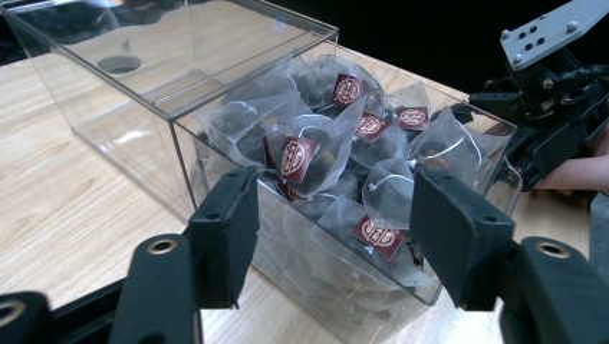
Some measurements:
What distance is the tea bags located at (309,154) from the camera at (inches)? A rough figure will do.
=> 5
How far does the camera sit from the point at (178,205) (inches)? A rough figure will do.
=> 9
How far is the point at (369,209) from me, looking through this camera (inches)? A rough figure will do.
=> 6
